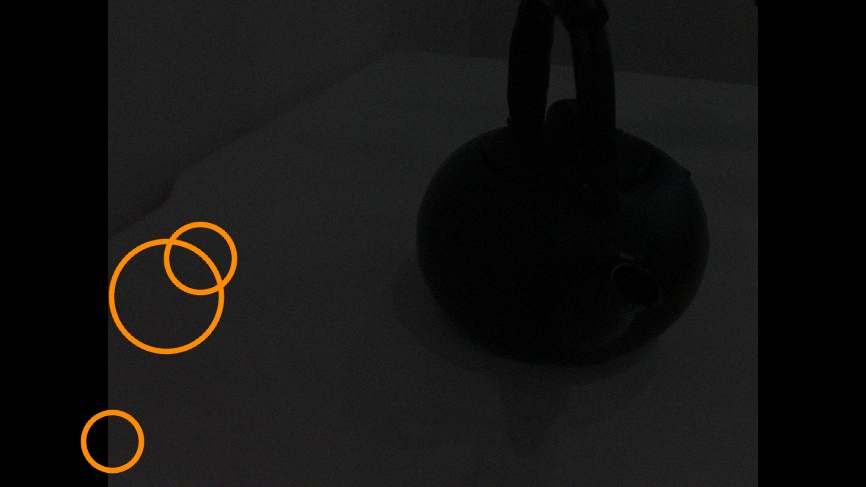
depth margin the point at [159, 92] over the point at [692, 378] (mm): 163
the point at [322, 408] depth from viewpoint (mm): 269
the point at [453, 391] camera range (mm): 276
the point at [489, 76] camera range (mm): 669
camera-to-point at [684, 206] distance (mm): 253
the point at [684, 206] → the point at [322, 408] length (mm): 174
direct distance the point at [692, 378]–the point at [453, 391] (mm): 108
